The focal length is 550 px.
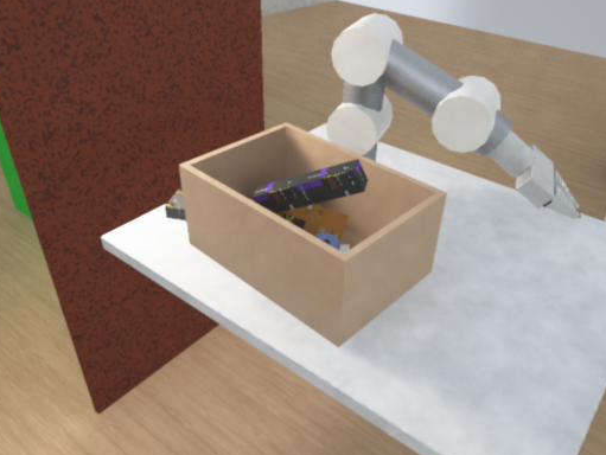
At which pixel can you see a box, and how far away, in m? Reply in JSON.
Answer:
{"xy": [312, 187], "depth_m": 0.912}

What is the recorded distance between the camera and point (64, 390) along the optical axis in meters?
1.692

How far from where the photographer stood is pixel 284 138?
3.634 feet

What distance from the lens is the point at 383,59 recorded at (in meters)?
0.929

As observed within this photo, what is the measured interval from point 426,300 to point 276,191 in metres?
0.318

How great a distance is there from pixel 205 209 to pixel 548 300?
617 mm

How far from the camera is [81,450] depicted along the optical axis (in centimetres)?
152.5

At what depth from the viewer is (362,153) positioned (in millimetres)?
1041

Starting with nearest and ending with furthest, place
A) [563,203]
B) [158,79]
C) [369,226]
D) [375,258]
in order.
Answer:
1. [375,258]
2. [563,203]
3. [369,226]
4. [158,79]

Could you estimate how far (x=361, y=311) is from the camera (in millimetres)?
845

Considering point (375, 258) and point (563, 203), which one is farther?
point (563, 203)

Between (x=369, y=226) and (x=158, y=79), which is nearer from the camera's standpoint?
(x=369, y=226)

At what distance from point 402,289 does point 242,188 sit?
37.4cm

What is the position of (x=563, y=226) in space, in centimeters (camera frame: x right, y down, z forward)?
(54.6, -0.2, 112.3)

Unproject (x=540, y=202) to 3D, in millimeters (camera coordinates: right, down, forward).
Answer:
(408, -44, 925)

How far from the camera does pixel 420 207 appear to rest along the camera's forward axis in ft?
2.813

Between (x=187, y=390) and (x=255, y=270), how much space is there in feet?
3.041

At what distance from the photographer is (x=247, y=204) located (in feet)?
2.812
